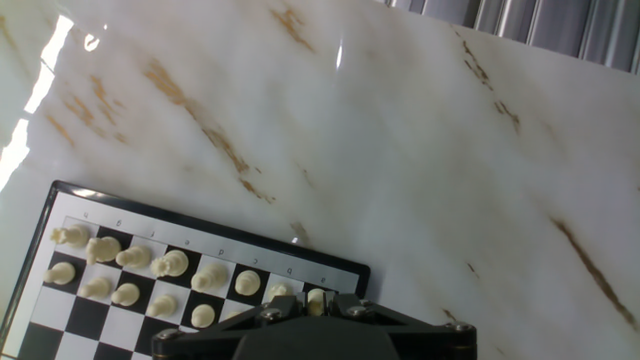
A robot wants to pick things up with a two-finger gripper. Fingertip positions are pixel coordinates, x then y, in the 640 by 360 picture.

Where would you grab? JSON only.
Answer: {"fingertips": [[244, 309], [254, 257]]}

